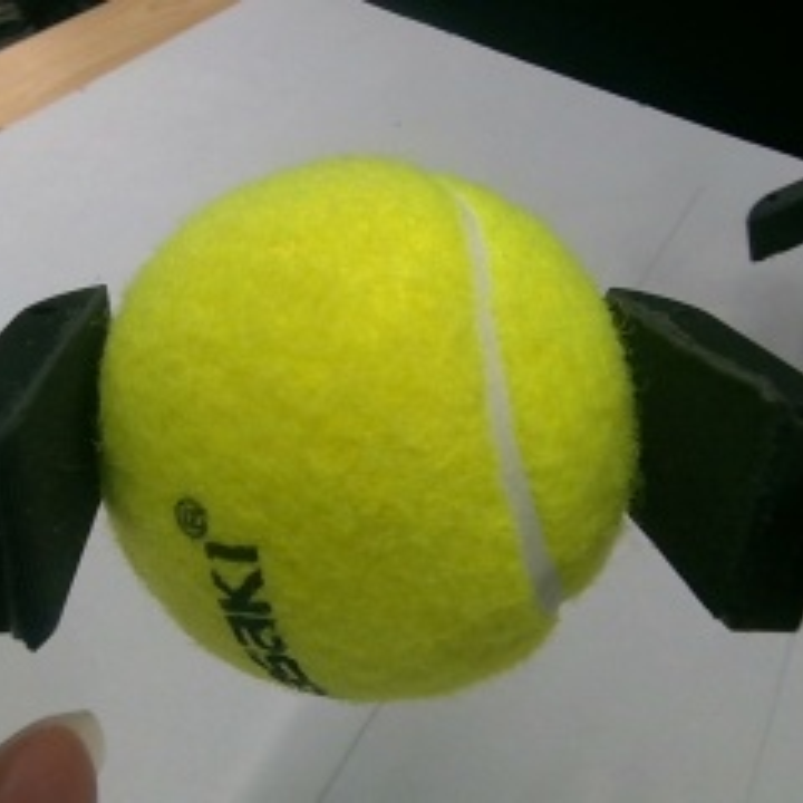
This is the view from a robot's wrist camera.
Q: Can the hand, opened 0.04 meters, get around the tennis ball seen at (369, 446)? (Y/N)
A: N.
